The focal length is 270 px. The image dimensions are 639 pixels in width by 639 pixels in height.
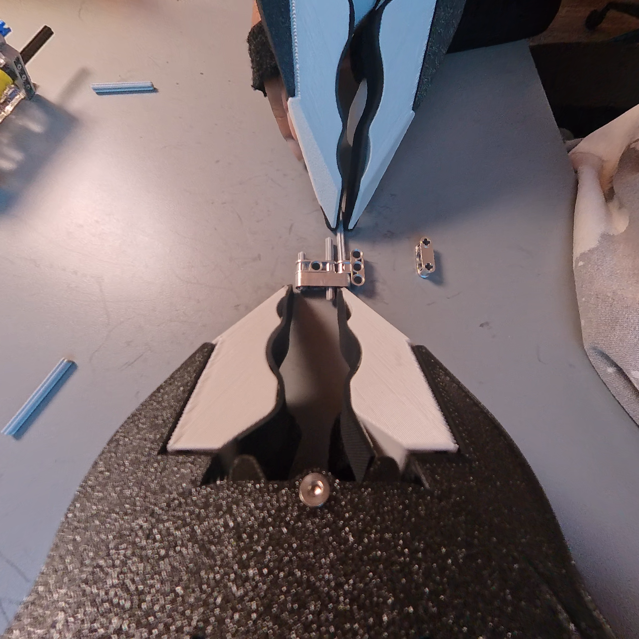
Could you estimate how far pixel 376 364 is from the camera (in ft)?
0.29

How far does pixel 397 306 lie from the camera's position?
0.514 ft

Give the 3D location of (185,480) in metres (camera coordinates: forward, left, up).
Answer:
(0.057, 0.028, -0.034)

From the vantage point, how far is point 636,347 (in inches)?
5.19

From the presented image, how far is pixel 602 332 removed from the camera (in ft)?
0.48

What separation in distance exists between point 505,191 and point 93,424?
279 mm

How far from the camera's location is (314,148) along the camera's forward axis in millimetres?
134

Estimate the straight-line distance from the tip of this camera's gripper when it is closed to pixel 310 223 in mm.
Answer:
49

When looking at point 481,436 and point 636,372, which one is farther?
point 636,372

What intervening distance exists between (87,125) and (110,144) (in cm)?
2.3

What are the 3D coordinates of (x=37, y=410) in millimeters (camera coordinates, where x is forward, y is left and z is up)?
(131, 138, -44)

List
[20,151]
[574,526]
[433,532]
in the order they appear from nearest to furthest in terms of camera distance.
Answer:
1. [433,532]
2. [574,526]
3. [20,151]

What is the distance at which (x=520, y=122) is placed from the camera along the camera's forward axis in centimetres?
20.0

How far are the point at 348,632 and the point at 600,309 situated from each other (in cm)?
19.2

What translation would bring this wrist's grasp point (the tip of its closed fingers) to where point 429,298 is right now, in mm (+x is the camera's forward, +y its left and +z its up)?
(6, -65, -2)

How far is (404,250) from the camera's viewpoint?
6.56 inches

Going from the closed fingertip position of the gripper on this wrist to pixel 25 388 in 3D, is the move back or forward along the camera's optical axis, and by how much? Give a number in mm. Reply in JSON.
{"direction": "back", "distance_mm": 19}

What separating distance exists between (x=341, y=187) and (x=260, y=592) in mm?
154

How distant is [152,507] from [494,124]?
282 mm

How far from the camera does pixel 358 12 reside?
0.13m

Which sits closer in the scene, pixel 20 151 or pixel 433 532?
pixel 433 532

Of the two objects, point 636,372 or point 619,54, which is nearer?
point 636,372

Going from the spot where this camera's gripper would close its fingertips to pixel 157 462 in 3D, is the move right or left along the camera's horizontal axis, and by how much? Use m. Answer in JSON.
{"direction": "left", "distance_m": 0.036}

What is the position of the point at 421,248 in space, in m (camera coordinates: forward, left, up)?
(0.159, -0.060, 0.042)

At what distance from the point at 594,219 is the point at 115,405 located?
292 mm

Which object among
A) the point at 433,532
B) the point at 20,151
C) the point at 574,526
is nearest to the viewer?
the point at 433,532

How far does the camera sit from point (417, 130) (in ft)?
0.63
